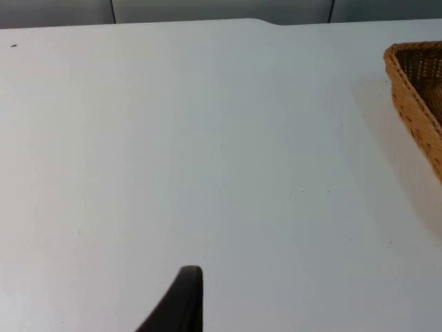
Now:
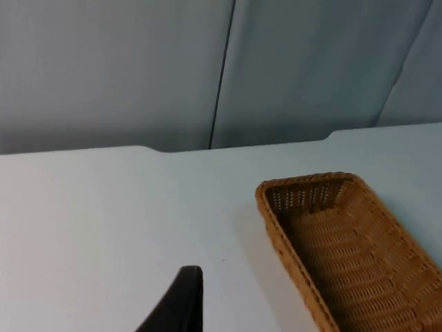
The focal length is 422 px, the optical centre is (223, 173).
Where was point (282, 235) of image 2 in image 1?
[415, 94]
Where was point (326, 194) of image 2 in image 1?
out of view
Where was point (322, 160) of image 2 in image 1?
out of view
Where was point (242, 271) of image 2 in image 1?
[363, 137]
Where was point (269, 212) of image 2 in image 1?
[400, 72]
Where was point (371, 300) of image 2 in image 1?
out of view
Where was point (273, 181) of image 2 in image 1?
[405, 44]
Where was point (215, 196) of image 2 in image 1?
[335, 68]
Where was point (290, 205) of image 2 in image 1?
[422, 75]
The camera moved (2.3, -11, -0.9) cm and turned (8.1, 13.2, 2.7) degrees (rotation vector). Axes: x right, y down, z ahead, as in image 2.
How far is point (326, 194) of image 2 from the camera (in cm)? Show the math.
Match in image 1: out of view, so can't triangulate
Estimated depth ≈ 69.9 cm
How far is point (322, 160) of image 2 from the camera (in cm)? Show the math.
Match in image 1: out of view, so can't triangulate
Estimated depth ≈ 84.1 cm
